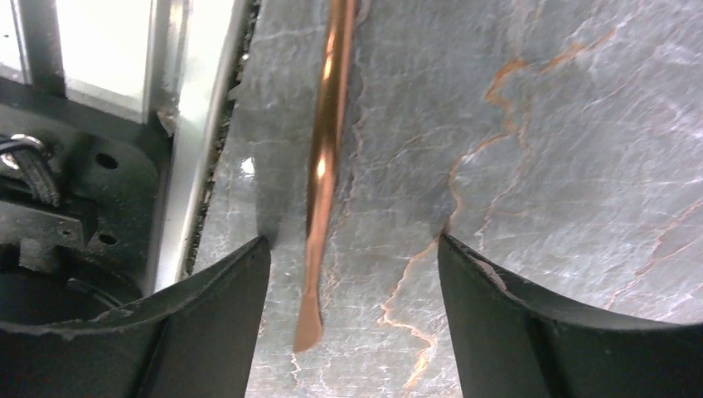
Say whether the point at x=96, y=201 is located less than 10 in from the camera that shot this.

Yes.

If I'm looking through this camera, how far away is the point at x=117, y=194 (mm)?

Its depth is about 119 mm.

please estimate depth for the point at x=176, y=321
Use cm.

Roughly 7.3 cm from the viewpoint.

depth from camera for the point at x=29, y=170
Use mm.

It's 111 mm away.

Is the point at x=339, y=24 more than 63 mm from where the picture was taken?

Yes.

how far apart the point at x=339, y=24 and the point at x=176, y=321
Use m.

About 0.078 m apart.

